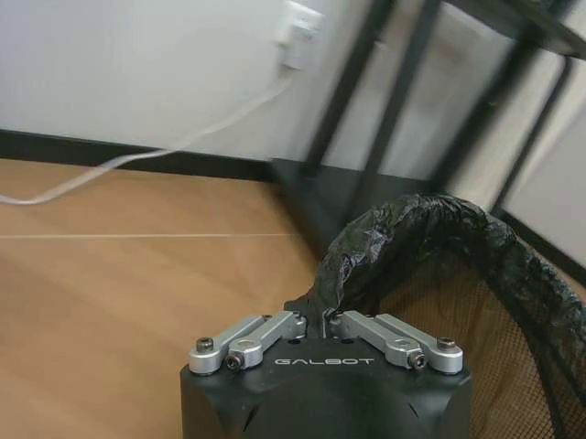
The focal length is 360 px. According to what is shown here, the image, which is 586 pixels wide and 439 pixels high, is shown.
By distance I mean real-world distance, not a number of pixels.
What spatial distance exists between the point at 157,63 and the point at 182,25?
0.089 metres

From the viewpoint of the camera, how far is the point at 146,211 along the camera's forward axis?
0.722 metres

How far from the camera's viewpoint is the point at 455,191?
1.245m

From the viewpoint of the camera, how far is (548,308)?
0.242 meters

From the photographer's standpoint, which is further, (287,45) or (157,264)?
(287,45)

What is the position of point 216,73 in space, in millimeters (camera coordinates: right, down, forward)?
(-164, -322, 771)

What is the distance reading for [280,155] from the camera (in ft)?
3.233

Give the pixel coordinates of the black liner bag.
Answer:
(403, 230)

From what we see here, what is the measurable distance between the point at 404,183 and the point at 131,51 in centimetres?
84.6

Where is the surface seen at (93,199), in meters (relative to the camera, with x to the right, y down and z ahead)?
(-0.383, -0.047, 0.692)

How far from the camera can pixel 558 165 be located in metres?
1.317

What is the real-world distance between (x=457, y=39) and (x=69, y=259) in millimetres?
1088

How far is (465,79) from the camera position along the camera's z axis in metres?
1.121

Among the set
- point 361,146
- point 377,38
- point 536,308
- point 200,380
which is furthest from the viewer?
point 361,146

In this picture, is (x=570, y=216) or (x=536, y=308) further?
(x=570, y=216)

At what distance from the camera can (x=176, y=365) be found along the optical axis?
48.9 centimetres

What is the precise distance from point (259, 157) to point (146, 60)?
0.357m

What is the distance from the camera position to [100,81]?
687 millimetres
